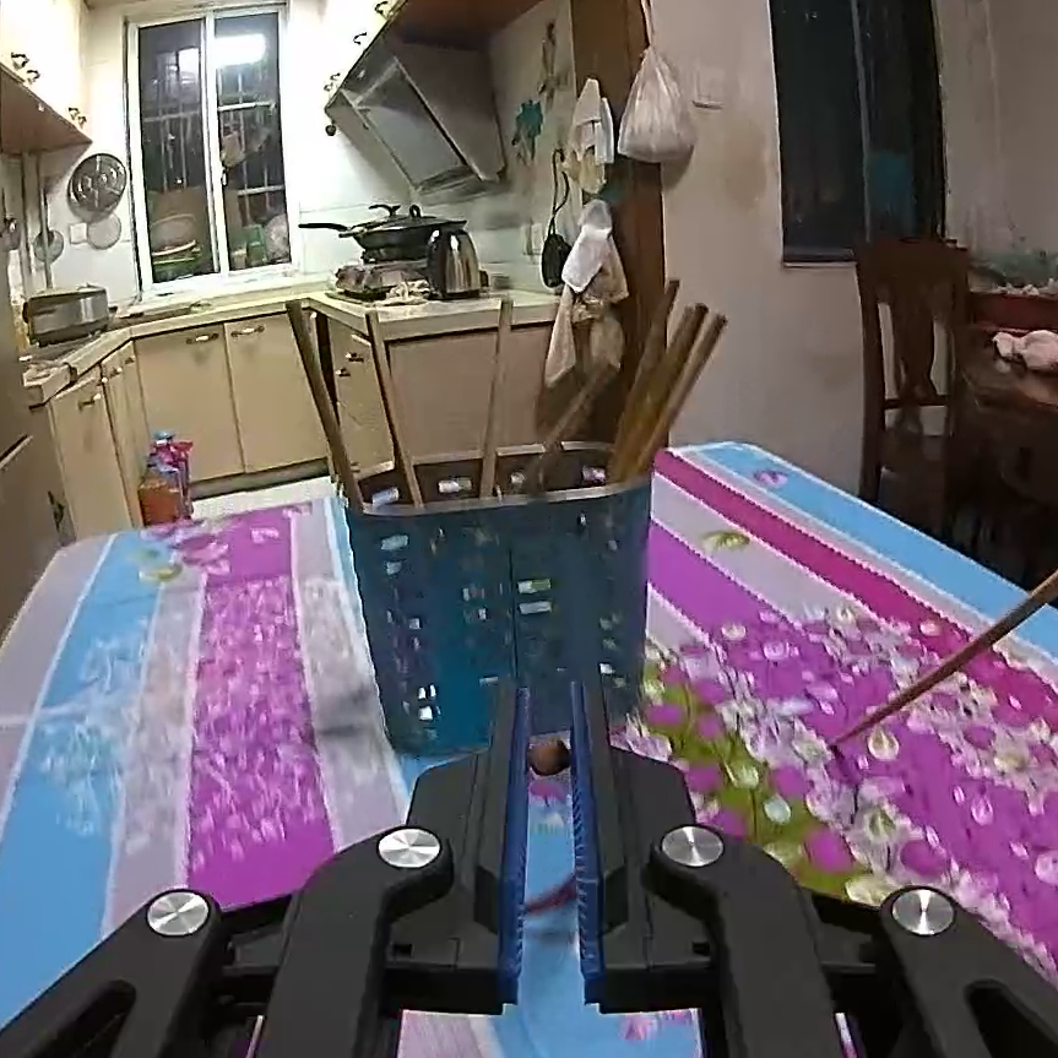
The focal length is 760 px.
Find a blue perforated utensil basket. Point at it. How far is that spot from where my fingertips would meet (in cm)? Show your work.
Where the fingertips would meet: pixel (543, 699), depth ≈ 13.1 cm
Blue perforated utensil basket: pixel (475, 593), depth ≈ 35.3 cm
Forward = object depth − fingertip depth = 35.3 − 13.1 = 22.2 cm
Right of the fingertips ≈ -3.2 cm
Down from the fingertips ≈ 0.8 cm
Total distance = √(forward² + right² + down²) = √(22.2² + (-3.2)² + 0.8²) = 22.4 cm
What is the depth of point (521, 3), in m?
1.77
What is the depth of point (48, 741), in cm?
37.8
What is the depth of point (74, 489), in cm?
154.8
